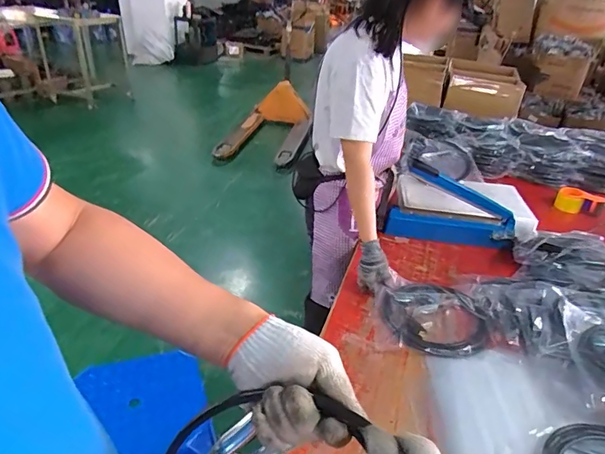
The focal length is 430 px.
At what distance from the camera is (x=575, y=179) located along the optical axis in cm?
169.4

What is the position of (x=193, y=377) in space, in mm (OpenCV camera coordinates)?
(-287, 401, 1179)

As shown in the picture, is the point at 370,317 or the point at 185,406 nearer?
the point at 370,317

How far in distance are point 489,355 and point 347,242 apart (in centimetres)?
51.5

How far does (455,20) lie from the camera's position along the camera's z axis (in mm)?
1142

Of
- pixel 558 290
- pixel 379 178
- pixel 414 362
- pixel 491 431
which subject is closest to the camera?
pixel 491 431

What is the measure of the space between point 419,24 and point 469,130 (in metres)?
0.874

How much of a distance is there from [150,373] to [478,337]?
816mm

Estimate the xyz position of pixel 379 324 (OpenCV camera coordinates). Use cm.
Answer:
(17.9, 22.3, 98.8)

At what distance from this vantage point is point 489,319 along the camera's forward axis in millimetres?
988

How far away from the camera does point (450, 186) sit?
1.300 metres

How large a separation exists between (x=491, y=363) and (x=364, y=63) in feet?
2.400

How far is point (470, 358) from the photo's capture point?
90.5 centimetres

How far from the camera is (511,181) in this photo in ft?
5.604

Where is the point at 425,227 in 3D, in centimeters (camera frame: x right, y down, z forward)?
(38.4, 0.3, 132.3)

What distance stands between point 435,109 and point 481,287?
4.294 feet

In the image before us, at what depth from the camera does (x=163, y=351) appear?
3.916 feet

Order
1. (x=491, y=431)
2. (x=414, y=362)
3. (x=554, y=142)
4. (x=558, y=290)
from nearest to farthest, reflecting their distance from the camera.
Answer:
(x=491, y=431) → (x=414, y=362) → (x=558, y=290) → (x=554, y=142)

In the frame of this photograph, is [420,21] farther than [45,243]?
Yes

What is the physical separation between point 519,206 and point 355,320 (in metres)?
0.851

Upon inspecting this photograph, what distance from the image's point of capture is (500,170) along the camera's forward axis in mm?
1765

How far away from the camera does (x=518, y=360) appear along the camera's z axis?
90.0 cm
